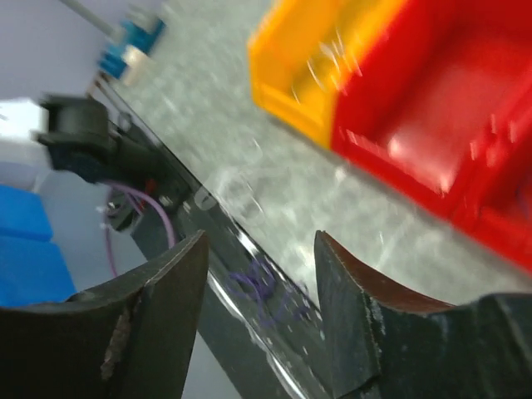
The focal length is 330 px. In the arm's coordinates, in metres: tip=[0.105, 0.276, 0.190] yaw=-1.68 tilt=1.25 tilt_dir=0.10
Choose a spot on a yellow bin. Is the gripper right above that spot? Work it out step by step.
Yellow bin: at (309, 45)
Spot straight below the gripper: (373, 271)
Offset right in the picture ≈ -0.044 m
Offset up in the picture ≈ 0.254 m
Picture right, in the arm's axes = (cos(yaw), sin(yaw)) = (cos(-1.68), sin(-1.68)) = (-0.109, -0.994)
Picture up, in the arm's axes = (-sin(yaw), cos(yaw)) = (0.994, -0.109)
Move = offset right · picture right + offset up · picture up = -0.044 · (-0.109, -0.994) + 0.254 · (0.994, -0.109) = (0.257, 0.016) m
New position = tip + move = (0.105, 0.276) + (0.257, 0.016) = (0.362, 0.292) m
Length of the move = √(0.257² + 0.016²) = 0.257 m
Lined up (within 0.02 m)? 0.257 ≥ 0.02, so no
